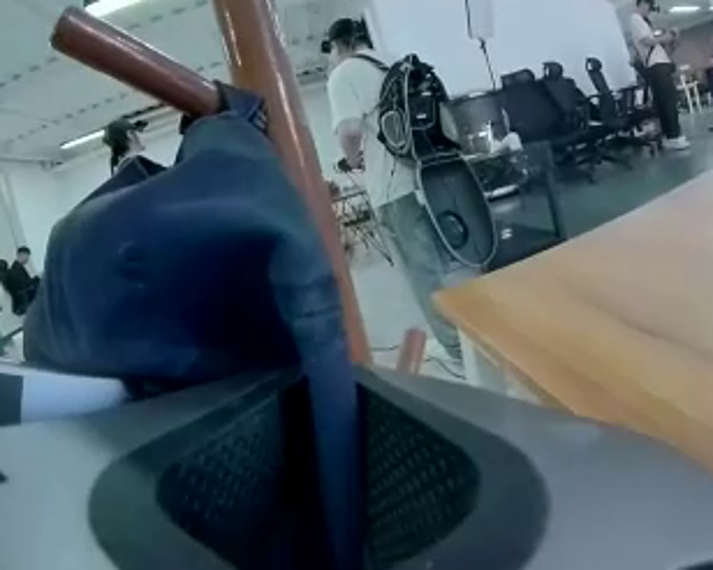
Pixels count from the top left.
The peg seen at [130, 56] has a depth from the camera of 0.09m.
The surface at [535, 100] has a depth from the camera of 2.88m.
The surface at [385, 100] has a depth from the camera of 1.28m.
The surface at [450, 198] has a depth from the camera of 1.37m.
